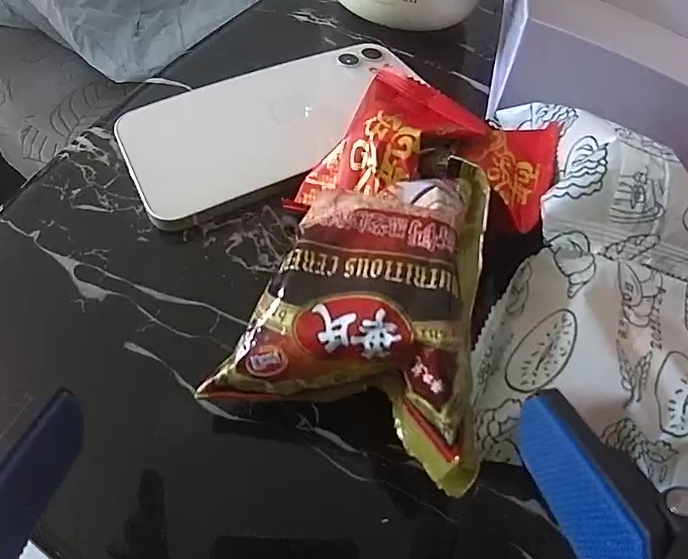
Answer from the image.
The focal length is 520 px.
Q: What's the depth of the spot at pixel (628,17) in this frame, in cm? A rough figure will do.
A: The spot at pixel (628,17) is at a depth of 34 cm.
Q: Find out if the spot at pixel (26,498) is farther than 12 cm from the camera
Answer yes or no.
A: no
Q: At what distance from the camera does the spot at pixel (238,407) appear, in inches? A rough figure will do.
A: The spot at pixel (238,407) lies at roughly 6 in from the camera.
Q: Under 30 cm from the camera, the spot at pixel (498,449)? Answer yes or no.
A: yes
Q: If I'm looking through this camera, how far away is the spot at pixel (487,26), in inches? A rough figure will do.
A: Looking through the camera, the spot at pixel (487,26) is about 12 in away.
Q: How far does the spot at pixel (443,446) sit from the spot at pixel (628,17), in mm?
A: Measured in 3D, the distance from the spot at pixel (628,17) to the spot at pixel (443,446) is 396 mm.
